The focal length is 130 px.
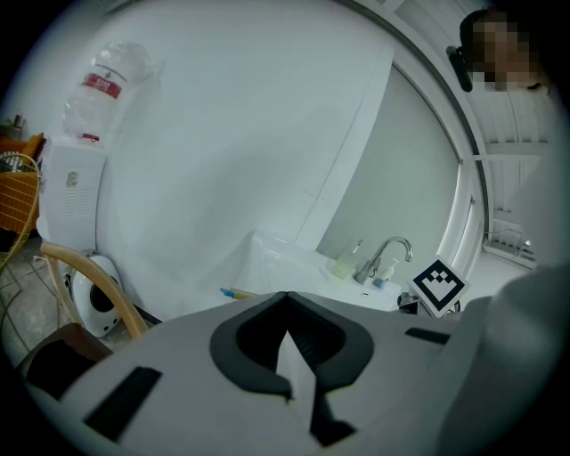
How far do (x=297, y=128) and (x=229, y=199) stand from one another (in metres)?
0.347

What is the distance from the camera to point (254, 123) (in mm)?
386

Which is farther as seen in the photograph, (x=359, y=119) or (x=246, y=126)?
(x=359, y=119)

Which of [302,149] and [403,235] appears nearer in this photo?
[302,149]

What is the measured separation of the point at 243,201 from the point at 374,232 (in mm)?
751

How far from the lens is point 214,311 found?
0.229 ft

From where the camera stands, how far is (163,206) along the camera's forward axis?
0.390m

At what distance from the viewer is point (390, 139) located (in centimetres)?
61.6

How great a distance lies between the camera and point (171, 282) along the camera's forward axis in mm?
449

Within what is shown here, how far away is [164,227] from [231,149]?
14.85 inches

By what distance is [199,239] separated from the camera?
438 millimetres

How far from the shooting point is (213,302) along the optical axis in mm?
502

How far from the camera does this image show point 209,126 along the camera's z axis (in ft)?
1.190

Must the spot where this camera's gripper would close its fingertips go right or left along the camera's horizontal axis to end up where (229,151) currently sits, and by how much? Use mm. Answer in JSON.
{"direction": "left", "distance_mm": 194}

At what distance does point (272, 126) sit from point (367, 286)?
0.782m

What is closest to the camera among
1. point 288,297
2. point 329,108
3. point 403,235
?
point 288,297

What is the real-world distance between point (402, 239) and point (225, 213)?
685 millimetres

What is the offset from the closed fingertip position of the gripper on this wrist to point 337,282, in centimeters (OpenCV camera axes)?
(19.2, 15.1, 36.1)

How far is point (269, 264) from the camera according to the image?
0.389 meters

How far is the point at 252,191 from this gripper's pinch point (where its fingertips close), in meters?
0.393

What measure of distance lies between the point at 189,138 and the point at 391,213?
1099mm

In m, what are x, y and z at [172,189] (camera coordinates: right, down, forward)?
(-0.398, -0.141, 0.385)

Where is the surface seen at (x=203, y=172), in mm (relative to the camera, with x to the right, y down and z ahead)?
(-275, -192, 395)

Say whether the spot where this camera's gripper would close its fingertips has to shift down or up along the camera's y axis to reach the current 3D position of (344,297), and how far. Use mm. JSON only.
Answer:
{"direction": "down", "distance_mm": 199}

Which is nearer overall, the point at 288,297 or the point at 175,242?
the point at 288,297

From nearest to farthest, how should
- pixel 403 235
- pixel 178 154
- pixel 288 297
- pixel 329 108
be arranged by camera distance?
1. pixel 288 297
2. pixel 178 154
3. pixel 329 108
4. pixel 403 235

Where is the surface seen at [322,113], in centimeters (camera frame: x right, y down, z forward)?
(14.4, -44.1, 41.1)
